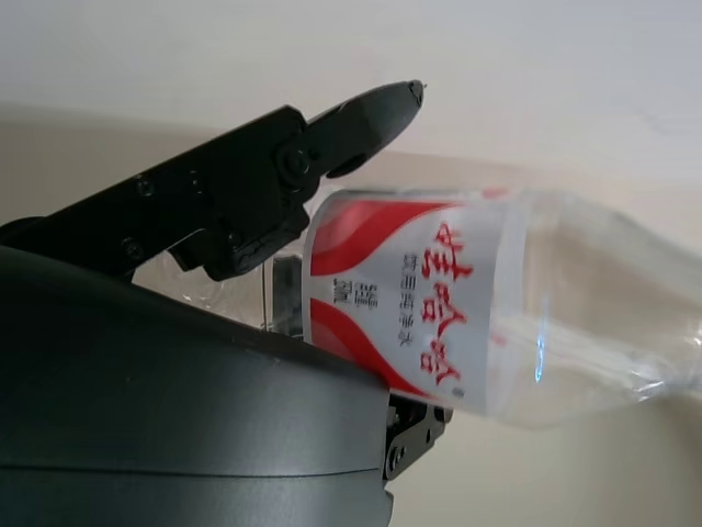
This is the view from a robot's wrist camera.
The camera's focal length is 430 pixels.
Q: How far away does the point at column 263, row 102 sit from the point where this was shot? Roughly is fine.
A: Depth: 304 millimeters.
